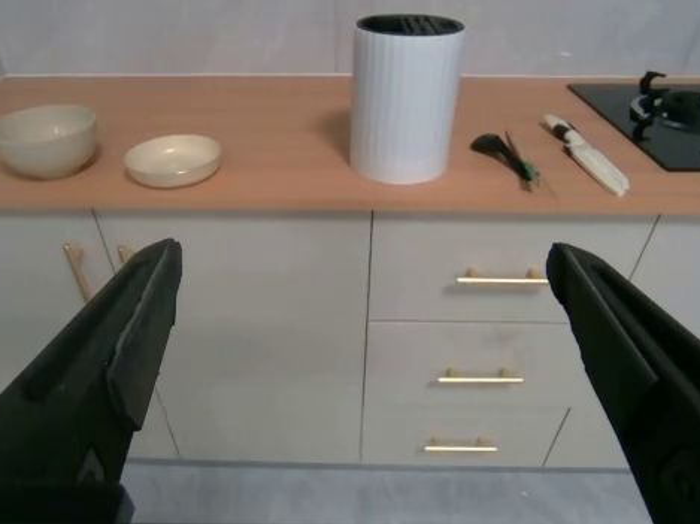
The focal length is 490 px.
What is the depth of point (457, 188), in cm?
64.3
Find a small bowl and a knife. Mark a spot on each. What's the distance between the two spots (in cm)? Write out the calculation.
Small bowl: at (152, 158), depth ≈ 70.5 cm
Knife: at (591, 158), depth ≈ 69.2 cm
Offset in the image plane ≈ 62.7 cm
Depth offset = 70.5 − 69.2 = 1.3 cm
Distance = √(offset in the image plane² + depth offset²) = √(62.7² + 1.3²) = 62.7 cm
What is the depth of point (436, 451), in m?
0.96
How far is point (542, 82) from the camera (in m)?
1.03
